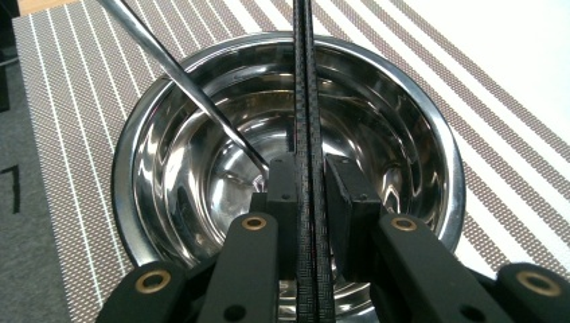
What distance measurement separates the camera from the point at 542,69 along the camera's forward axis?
0.707 feet

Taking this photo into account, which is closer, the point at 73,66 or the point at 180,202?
the point at 180,202

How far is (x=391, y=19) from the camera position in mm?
235

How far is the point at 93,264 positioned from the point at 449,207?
0.539 feet

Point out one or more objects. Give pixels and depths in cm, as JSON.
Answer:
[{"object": "steel bowl", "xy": [202, 155], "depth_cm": 15.0}, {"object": "silver stick", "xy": [182, 74], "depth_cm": 13.1}]

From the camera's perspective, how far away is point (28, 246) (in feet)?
2.572

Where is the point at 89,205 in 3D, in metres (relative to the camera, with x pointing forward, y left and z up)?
(0.158, 0.107, -0.024)

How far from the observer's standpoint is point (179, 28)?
0.223 m

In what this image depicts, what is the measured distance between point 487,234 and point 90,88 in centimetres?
25.8

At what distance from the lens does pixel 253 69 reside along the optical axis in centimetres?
15.0

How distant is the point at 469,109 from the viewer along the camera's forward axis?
0.640 ft

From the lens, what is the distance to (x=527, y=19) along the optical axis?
24.1cm

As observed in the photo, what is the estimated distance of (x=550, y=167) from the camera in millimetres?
176

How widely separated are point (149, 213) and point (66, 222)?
7.8 cm

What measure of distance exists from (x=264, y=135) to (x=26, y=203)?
3.295 feet

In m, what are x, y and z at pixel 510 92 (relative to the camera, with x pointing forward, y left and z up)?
(0.203, -0.158, 0.049)

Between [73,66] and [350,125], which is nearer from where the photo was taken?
[350,125]

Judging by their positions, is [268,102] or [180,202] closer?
[180,202]
